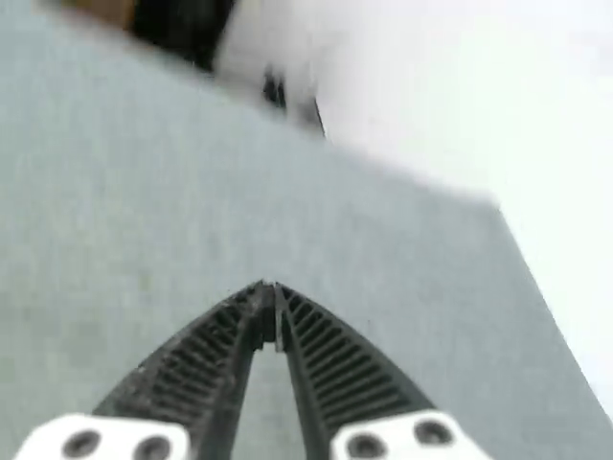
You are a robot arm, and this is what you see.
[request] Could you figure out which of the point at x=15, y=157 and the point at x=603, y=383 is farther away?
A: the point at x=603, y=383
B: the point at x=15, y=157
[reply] A
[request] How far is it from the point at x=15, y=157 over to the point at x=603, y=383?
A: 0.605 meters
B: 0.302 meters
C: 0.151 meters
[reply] A
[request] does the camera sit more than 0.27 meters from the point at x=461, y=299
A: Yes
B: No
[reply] A
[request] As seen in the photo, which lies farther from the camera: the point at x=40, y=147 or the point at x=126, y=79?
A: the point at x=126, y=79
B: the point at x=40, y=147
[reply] A
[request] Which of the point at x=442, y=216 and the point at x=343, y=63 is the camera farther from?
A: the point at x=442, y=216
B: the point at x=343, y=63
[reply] B
